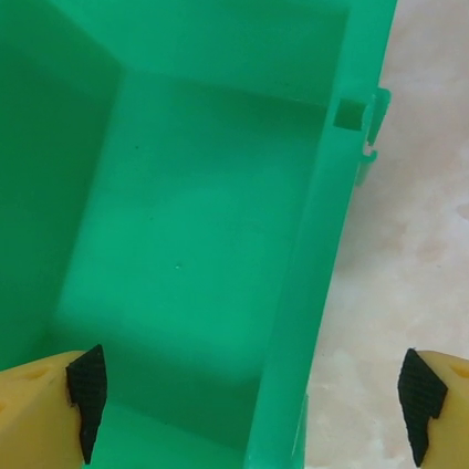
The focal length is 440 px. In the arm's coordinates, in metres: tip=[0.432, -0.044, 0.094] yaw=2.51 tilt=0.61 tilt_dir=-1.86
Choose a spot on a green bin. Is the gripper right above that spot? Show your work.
Green bin: pixel (181, 204)
Going straight down, the gripper lands at: (257, 364)
Error right in the picture: about -0.048 m
Error up in the picture: about 0.048 m
Picture right, in the arm's axes = (cos(yaw), sin(yaw)) = (cos(2.51), sin(2.51)) = (-0.807, 0.590)
Picture up, in the arm's axes = (-sin(yaw), cos(yaw)) = (-0.590, -0.807)
Move = error right * picture right + error up * picture up = -0.048 * (-0.807, 0.590) + 0.048 * (-0.590, -0.807) = (0.010, -0.067) m
New position = tip + move = (0.432, -0.044) + (0.010, -0.067) = (0.442, -0.111) m
Length of the move = sqrt(0.010^2 + (-0.067)^2) = 0.068 m
Lined up (within 0.02 m)? 0.068 >= 0.02, so no
